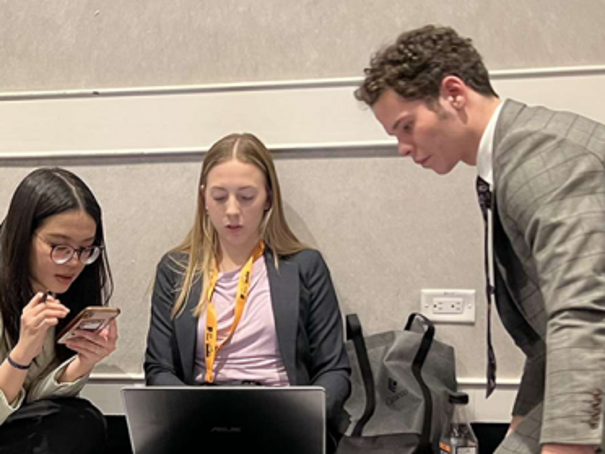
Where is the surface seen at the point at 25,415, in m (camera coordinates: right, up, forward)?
(-0.78, -0.53, 2.91)

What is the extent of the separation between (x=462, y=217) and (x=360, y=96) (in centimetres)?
98

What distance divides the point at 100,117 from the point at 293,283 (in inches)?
34.7

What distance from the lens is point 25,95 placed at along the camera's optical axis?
3460 millimetres

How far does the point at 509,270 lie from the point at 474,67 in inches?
18.7

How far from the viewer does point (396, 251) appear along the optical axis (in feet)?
11.3

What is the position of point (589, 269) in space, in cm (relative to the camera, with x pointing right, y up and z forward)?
(57, -9, 225)

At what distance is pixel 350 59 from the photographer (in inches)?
135

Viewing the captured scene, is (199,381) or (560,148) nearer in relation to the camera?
(560,148)

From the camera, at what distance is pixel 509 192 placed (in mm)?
2403

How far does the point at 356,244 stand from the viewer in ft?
11.3

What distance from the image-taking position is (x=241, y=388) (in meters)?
2.49

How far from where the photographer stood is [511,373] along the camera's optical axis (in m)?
3.40

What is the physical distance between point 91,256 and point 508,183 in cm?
121

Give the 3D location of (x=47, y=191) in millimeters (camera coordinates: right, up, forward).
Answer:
(-714, 102, 2946)

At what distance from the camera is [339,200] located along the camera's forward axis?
11.3ft

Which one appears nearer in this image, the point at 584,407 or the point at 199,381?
the point at 584,407

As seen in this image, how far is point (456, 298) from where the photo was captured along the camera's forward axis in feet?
11.2

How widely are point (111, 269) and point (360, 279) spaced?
2.68ft

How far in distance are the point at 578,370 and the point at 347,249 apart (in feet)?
4.40
